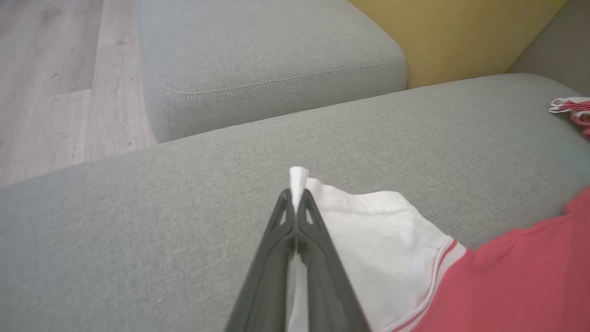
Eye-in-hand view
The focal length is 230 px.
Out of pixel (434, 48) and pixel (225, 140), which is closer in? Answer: Pixel (225, 140).
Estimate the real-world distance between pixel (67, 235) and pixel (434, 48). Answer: About 69.3 centimetres.
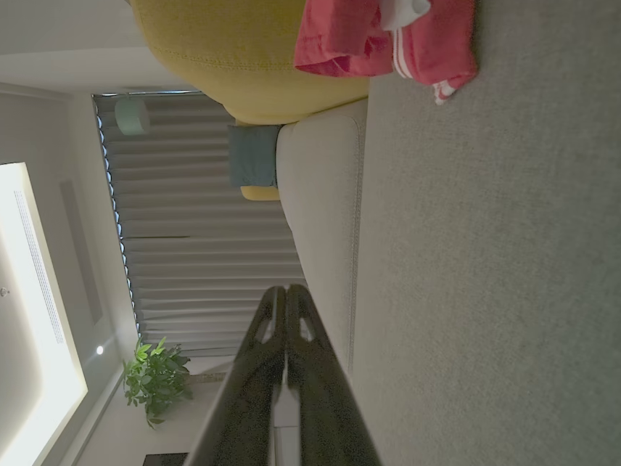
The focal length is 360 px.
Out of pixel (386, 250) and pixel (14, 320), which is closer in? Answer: Pixel (386, 250).
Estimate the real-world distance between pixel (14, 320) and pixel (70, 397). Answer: About 102.9 centimetres.
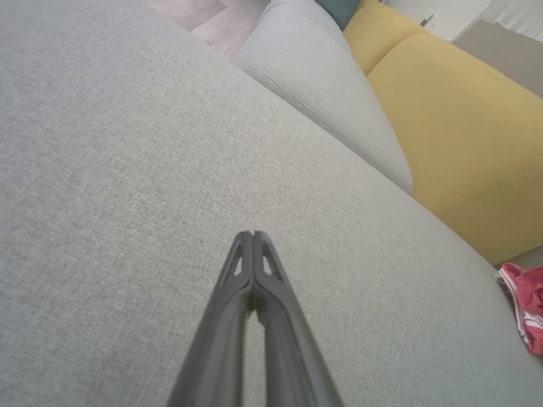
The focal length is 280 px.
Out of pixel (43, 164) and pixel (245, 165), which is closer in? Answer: Pixel (43, 164).
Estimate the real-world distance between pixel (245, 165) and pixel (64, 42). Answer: About 18.1 centimetres.
